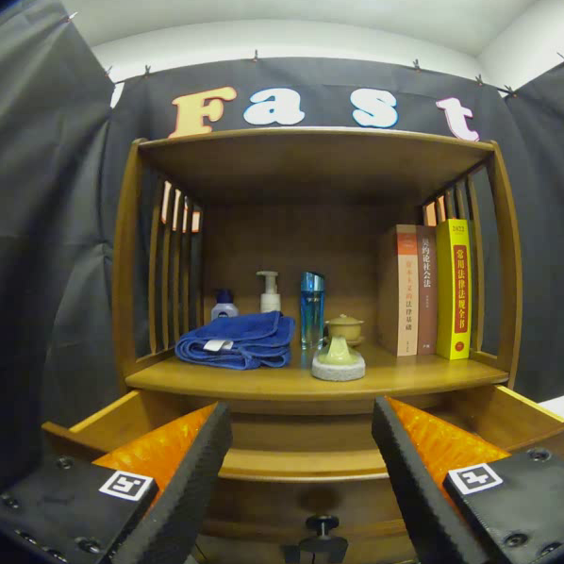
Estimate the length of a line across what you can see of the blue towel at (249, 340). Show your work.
Real size ≈ 20.8 cm
Opposite edges: (176, 345), (291, 338)
Size in pixels = √((291 - 176)² + (345 - 338)²) = 115 px
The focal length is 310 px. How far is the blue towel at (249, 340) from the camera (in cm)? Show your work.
Depth = focal length × real size / size in pixels = 310 × 20.8 / 115 = 56.1 cm
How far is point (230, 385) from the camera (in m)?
0.41
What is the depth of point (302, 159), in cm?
51.5
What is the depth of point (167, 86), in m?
1.15
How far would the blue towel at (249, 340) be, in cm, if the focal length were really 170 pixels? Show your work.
Depth = focal length × real size / size in pixels = 170 × 20.8 / 115 = 30.7 cm
